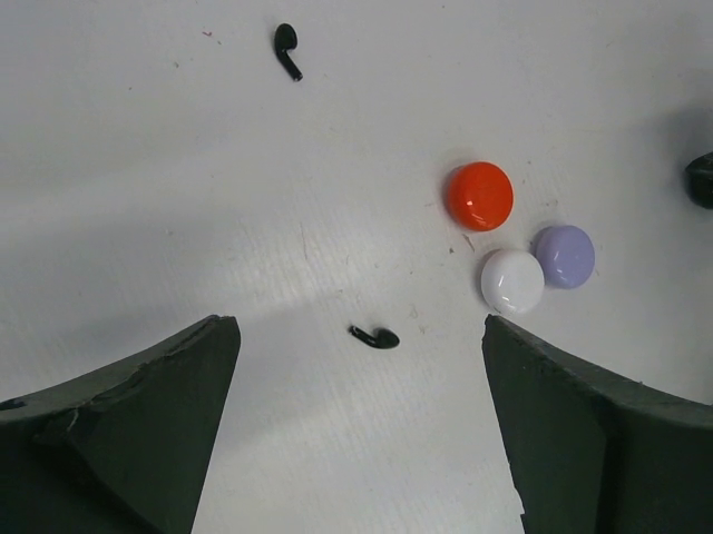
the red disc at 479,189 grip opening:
4.8 centimeters.
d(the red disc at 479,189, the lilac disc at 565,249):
8.5 centimeters.
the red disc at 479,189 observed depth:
30.0 centimeters.
